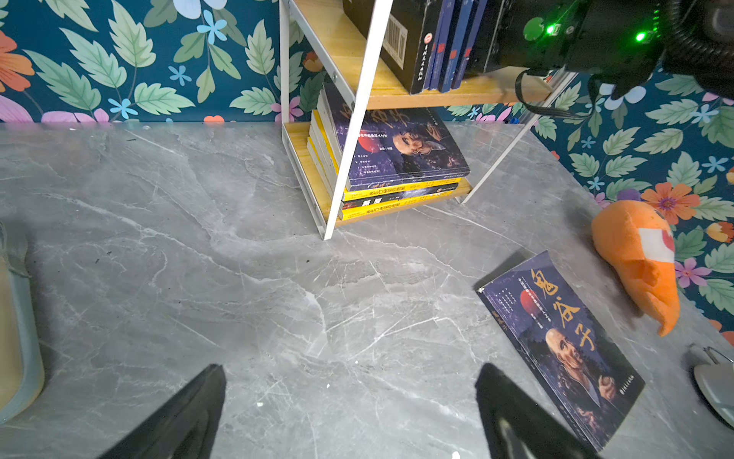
Input: In terms of depth, which comes first from the camera: point (112, 43) or point (205, 85)?
Output: Point (112, 43)
Input: How far does the camera sit from the old-man portrait at (564, 341)?
Output: 14.5 inches
Input: Camera-to-point (205, 56) range?
Output: 15.4 inches
Input: Point (153, 173) — depth?
Output: 14.3 inches
